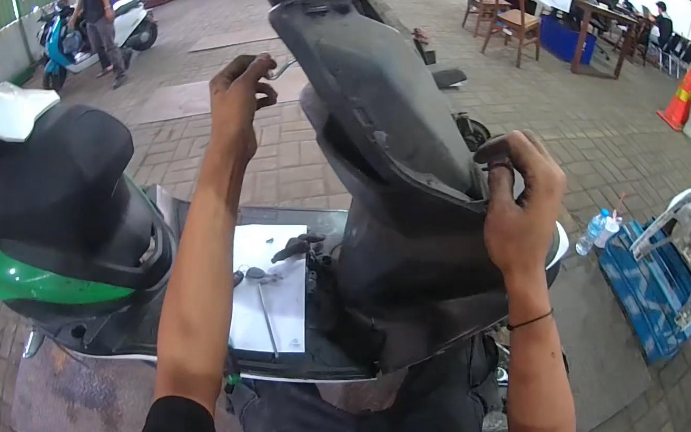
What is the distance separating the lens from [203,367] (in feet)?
0.923

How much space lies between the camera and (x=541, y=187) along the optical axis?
0.220 m

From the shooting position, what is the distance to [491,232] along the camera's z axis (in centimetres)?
24.0

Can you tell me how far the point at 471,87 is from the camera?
6.766 ft

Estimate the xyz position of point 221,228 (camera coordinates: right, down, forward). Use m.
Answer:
(-0.131, 0.015, 0.328)

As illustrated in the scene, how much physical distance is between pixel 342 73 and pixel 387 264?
31.7cm

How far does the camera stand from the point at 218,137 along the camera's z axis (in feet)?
1.053

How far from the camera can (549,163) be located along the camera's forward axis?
222mm

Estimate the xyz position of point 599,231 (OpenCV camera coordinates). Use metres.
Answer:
(1.017, 0.094, 1.006)

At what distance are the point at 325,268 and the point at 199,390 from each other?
0.415 meters

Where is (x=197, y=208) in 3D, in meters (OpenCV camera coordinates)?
(-0.155, -0.005, 0.315)

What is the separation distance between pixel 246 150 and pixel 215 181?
0.053m

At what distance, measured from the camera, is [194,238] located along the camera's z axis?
30.8cm

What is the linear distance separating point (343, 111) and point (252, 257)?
1.671ft

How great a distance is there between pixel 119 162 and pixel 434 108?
0.539 meters

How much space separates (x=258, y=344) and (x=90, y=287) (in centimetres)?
33.9

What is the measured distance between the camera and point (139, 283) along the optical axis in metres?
0.534

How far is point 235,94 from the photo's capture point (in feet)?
1.067
